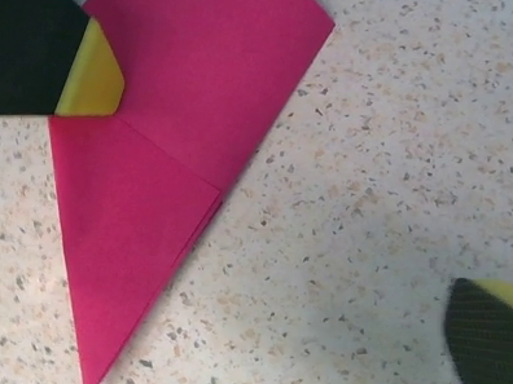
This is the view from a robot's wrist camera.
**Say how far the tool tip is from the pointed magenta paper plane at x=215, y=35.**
About 6.2in

